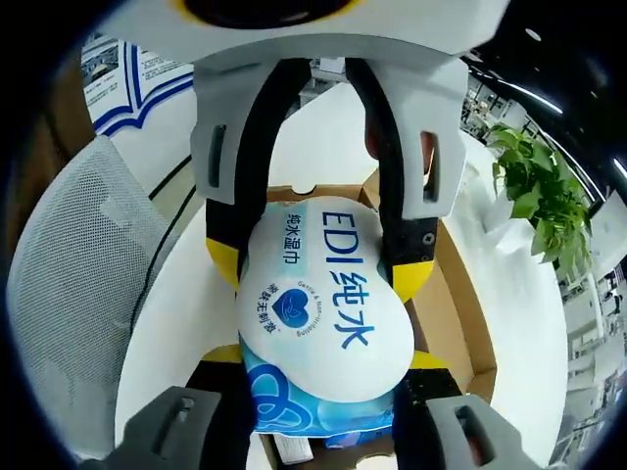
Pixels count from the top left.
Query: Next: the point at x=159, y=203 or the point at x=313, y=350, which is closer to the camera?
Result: The point at x=313, y=350, I think.
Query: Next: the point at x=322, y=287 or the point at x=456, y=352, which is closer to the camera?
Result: The point at x=322, y=287, I think.
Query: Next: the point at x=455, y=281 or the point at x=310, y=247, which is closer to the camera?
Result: The point at x=310, y=247, I think.
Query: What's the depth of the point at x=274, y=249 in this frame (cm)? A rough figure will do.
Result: Maybe 9 cm.
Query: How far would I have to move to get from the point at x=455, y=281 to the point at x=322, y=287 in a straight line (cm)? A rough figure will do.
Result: About 28 cm apart.
